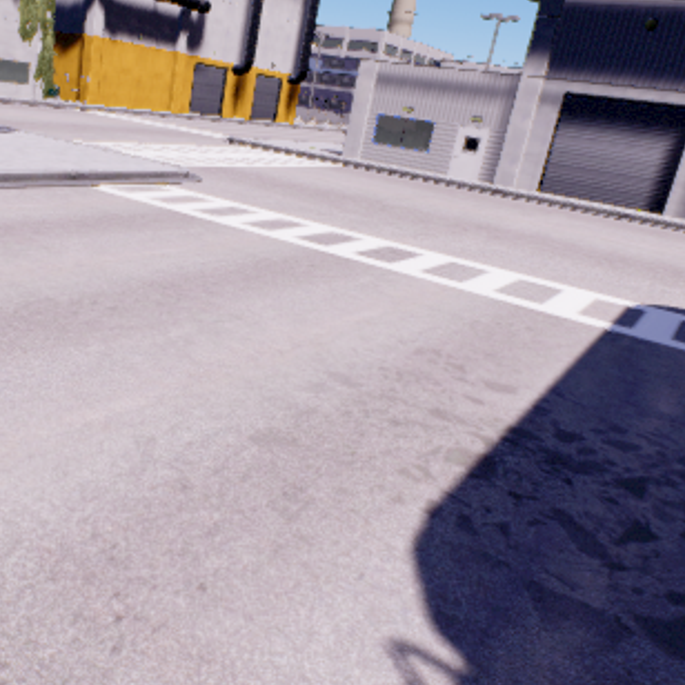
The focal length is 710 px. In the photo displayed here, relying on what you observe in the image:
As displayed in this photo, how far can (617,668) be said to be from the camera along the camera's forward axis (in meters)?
4.42

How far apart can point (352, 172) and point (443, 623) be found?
98.5 ft

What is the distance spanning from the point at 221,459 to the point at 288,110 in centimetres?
7638

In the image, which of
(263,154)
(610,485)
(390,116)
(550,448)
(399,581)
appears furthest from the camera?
(390,116)

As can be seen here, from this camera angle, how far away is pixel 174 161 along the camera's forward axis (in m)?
25.4

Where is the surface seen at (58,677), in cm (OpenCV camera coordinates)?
(-135, 159, 324)

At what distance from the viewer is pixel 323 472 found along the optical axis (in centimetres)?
574

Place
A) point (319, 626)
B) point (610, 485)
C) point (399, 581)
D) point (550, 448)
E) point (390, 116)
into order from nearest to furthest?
point (319, 626), point (399, 581), point (610, 485), point (550, 448), point (390, 116)

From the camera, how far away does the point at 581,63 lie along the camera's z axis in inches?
1303

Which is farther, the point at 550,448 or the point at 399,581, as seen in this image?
the point at 550,448

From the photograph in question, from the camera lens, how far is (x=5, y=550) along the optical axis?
3.93 m

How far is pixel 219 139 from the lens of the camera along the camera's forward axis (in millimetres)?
40563

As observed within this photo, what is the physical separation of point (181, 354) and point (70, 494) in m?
2.98

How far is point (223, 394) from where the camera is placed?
6.71 meters

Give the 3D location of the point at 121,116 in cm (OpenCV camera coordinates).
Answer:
(-1543, -1576, 4705)

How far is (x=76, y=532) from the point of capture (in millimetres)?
4252

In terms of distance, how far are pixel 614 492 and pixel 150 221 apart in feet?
33.8

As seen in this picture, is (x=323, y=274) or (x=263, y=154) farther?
(x=263, y=154)

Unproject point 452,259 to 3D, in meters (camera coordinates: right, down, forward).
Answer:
(2.20, -1.81, 15.92)

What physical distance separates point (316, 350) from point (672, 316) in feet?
27.4

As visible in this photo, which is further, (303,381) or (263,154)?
(263,154)

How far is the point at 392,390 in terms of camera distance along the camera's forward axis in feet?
25.5

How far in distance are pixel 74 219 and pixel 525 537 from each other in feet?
34.2
